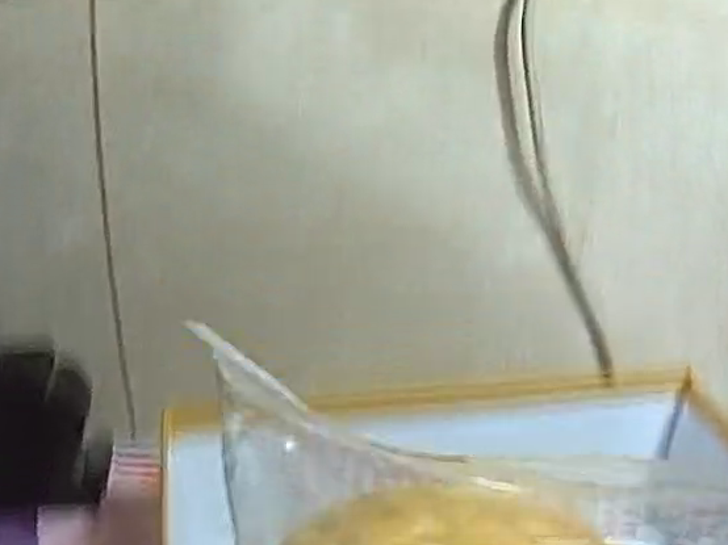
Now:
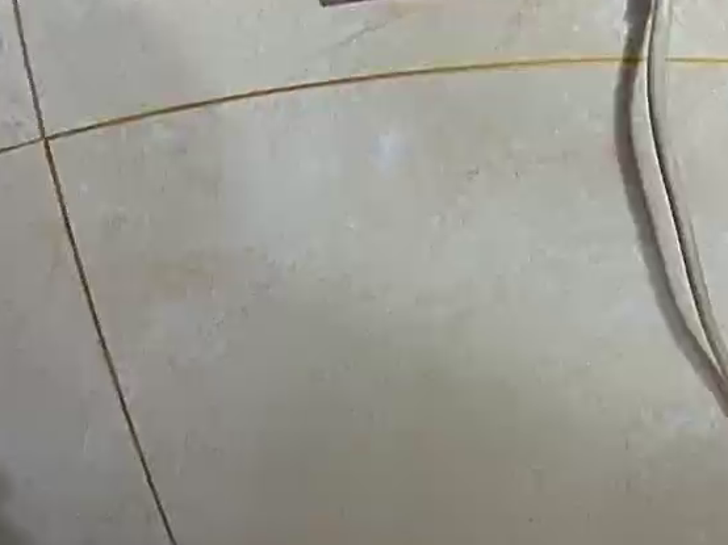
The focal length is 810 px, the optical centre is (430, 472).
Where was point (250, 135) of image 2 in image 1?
[245, 6]
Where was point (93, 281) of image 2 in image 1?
[103, 97]
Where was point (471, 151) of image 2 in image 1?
[396, 37]
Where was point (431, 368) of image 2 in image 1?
[342, 188]
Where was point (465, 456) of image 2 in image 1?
[357, 260]
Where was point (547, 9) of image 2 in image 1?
out of view
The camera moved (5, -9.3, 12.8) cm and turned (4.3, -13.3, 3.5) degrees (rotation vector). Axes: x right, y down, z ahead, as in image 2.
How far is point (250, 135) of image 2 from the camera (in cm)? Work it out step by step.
Same point in image 1: (245, 6)
Lens distortion: too large to triangulate
Depth ~ 30.5 cm
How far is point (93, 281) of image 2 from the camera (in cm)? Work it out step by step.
Same point in image 1: (103, 97)
Lens distortion: too large to triangulate
Depth ~ 34.0 cm
